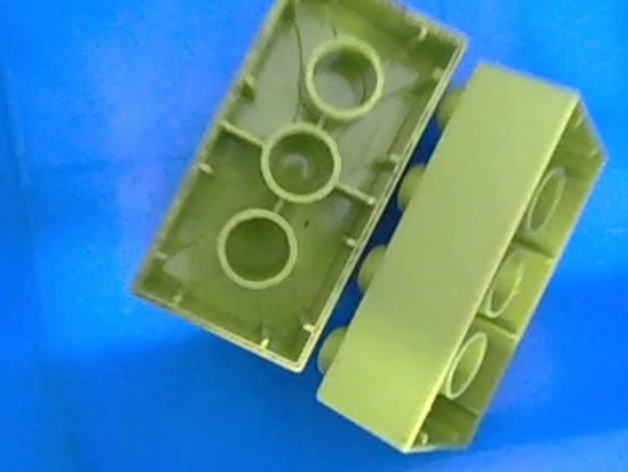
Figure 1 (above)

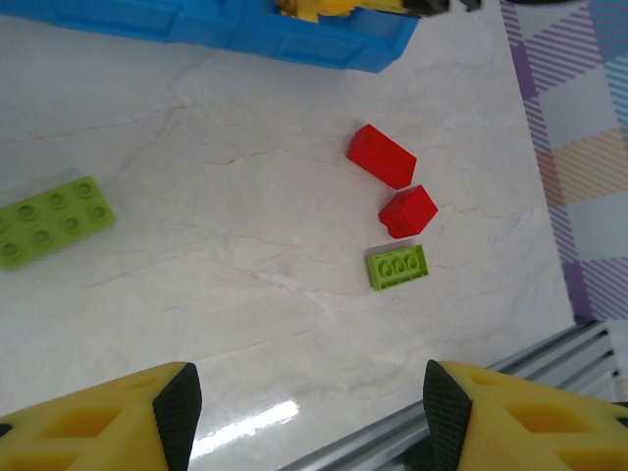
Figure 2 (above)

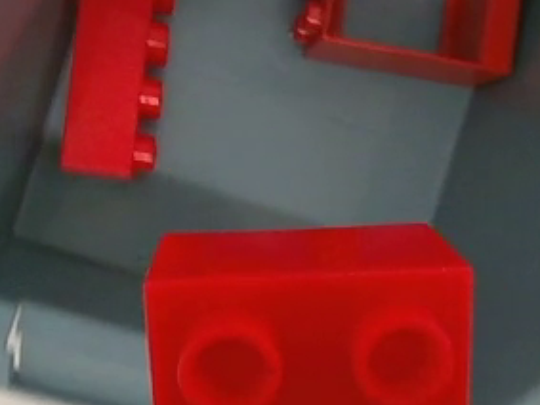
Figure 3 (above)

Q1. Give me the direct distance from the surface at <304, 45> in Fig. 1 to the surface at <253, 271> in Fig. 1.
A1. roughly 3.9 cm

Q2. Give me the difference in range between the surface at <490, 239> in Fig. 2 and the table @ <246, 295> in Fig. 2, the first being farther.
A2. Around 16.0 cm deeper.

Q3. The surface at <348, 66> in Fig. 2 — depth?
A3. It's about 34.3 cm away.

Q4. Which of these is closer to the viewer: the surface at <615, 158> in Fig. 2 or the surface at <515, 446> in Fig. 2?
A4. The surface at <515, 446> in Fig. 2 is closer to the camera.

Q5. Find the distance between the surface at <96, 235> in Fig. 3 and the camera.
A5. I'd say 23.8 cm.

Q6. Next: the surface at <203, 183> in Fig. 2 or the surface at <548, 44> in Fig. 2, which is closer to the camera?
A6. It looks like the surface at <203, 183> in Fig. 2 is nearer.

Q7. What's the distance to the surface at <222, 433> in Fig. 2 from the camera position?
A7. It's about 26.8 cm away.

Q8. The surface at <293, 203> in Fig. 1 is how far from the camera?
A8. I'd estimate 13.3 cm.

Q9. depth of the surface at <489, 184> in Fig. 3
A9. Close to 21.9 cm.

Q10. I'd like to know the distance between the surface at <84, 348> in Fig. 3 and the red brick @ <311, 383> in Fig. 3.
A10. It comes to 12.4 cm.

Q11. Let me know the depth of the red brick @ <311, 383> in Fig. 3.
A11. Approximately 7.0 cm.

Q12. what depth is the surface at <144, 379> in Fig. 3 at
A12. The camera is 18.5 cm from the surface at <144, 379> in Fig. 3.

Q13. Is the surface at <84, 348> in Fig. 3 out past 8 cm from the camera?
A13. yes

